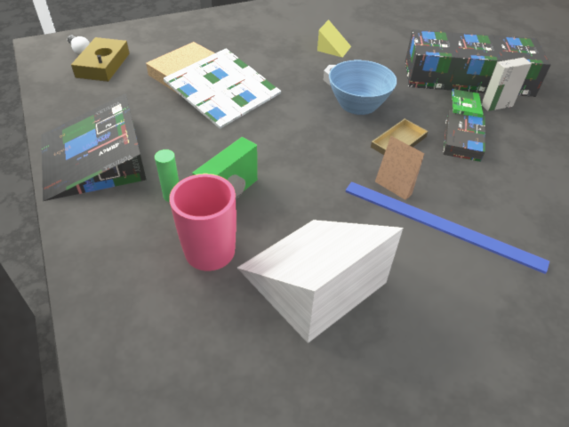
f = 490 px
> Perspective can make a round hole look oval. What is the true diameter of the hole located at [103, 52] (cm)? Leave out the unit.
3.2
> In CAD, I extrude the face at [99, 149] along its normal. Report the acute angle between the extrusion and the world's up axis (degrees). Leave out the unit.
19
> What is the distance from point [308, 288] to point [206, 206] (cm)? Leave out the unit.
20.0
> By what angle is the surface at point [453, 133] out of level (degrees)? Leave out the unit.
0
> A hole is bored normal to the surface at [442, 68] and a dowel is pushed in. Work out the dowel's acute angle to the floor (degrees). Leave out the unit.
0
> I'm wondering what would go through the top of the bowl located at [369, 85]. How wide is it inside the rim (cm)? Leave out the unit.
11.1
